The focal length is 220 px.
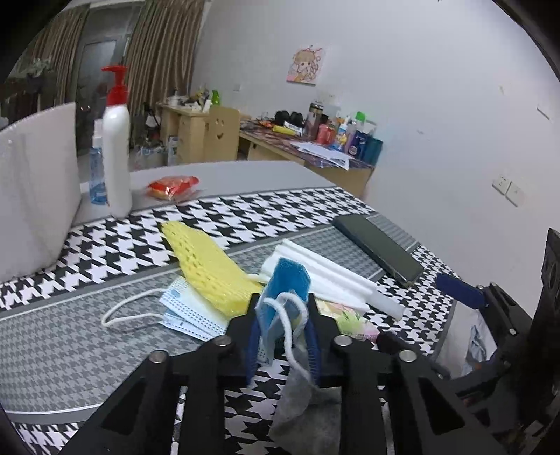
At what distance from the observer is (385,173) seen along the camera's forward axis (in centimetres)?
100.3

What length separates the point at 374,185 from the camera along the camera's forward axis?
1069 millimetres

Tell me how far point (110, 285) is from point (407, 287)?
1.154 ft

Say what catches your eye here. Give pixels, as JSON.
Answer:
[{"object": "yellow foam net", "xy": [210, 273]}]

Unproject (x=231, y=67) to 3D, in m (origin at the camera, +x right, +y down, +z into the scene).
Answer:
(-0.536, -1.904, 1.705)

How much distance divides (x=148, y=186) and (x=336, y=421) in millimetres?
362

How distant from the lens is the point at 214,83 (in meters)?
2.033

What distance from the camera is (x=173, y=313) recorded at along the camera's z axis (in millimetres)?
152

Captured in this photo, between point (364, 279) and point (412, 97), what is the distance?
1096 millimetres

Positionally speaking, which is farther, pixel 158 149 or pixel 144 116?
pixel 144 116

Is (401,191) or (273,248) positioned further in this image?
(401,191)

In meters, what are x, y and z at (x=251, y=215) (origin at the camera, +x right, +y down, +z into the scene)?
(-0.043, -0.040, 0.306)

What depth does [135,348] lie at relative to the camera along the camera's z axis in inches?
4.75

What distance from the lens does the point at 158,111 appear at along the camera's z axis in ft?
7.486

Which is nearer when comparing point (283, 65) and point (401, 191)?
point (401, 191)

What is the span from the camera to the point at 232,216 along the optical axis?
290 millimetres

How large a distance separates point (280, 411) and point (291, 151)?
744mm

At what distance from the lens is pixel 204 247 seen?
0.200 meters
